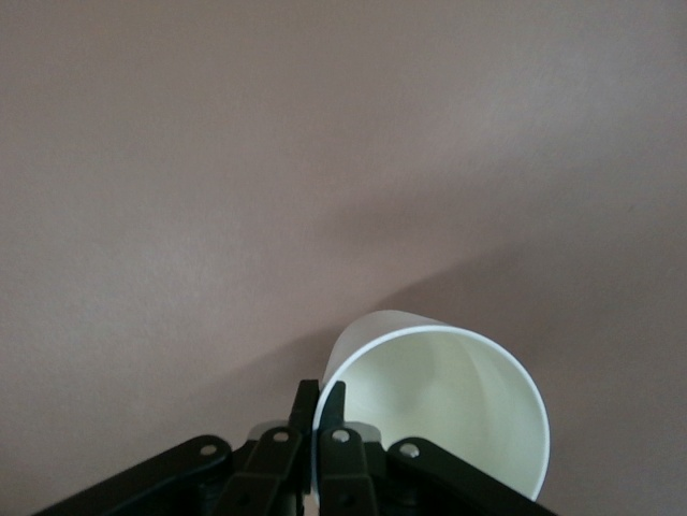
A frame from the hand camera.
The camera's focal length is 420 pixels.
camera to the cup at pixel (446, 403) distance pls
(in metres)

The cup at pixel (446, 403) lies at roughly 0.197 meters from the camera.

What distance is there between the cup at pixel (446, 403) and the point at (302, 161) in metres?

The Euclidean distance from the cup at pixel (446, 403) to the point at (302, 161) measures 0.161 meters.

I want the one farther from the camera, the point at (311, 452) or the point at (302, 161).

Comparing the point at (302, 161) and the point at (311, 452), the more distant object is the point at (302, 161).

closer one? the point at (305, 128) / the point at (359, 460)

Of the point at (305, 128) and the point at (359, 460), the lower depth value goes to the point at (359, 460).

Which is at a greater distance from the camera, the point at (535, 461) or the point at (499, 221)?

Between the point at (535, 461) and the point at (499, 221), the one lying at greater depth is the point at (499, 221).

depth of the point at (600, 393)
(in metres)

In this image, the depth of the point at (600, 393) is roughly 0.273 meters.

